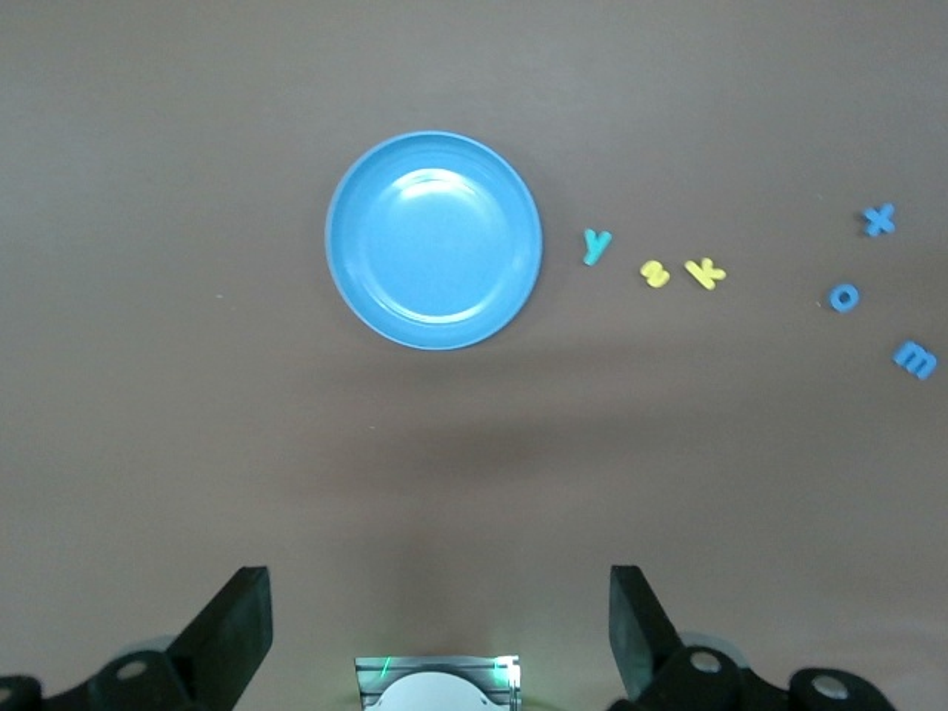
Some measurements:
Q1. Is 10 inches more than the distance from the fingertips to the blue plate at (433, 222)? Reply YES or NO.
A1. NO

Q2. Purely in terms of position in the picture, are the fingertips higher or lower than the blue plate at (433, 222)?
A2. lower

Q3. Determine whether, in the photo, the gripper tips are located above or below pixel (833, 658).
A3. above

